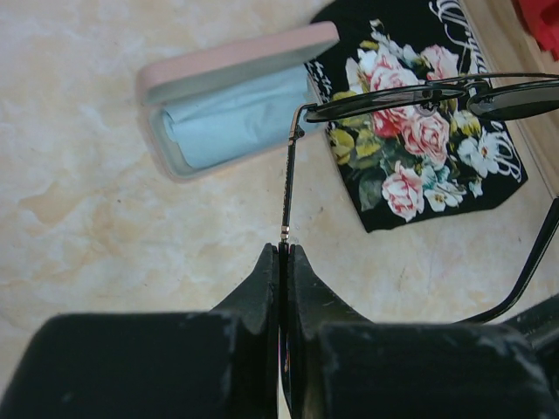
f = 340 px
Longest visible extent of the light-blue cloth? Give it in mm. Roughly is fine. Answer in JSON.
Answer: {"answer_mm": 139}
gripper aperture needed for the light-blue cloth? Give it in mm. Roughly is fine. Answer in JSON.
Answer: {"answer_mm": 60}
